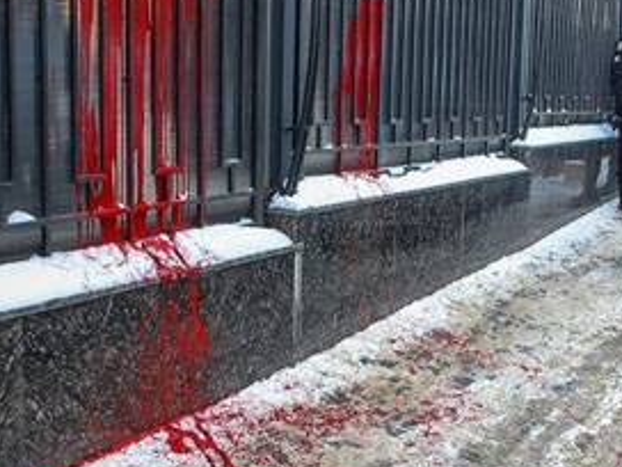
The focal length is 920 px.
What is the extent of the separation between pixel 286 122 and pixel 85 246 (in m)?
1.37

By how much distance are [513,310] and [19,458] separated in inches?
142

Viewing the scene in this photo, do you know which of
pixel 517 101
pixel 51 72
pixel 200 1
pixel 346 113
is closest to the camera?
pixel 51 72

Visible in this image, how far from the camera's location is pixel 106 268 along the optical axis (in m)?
3.35

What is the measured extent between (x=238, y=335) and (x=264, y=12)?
58.9 inches

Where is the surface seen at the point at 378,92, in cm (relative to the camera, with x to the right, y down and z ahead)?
(40, -83, 544)

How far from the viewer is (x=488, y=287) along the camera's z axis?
6.28 m

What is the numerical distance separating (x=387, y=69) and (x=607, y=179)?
5701 millimetres

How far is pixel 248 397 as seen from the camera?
13.3 feet

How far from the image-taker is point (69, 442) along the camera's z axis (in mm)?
3175

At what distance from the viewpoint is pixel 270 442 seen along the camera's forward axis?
11.9ft

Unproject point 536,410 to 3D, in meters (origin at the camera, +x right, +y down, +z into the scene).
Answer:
(1.00, 0.79, 4.12)

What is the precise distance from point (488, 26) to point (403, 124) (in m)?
1.64

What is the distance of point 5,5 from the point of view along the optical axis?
306 centimetres

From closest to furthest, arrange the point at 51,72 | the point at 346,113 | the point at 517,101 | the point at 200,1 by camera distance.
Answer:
the point at 51,72
the point at 200,1
the point at 346,113
the point at 517,101

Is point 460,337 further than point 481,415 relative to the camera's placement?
Yes

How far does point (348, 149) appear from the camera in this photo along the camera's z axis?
5.19 m

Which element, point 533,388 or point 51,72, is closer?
point 51,72

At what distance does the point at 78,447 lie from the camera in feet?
10.6

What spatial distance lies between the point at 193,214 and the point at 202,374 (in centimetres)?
71

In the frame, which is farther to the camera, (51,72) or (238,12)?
(238,12)

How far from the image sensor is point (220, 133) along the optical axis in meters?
4.14

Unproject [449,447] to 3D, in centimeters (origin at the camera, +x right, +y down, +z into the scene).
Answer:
(55, 85, 369)
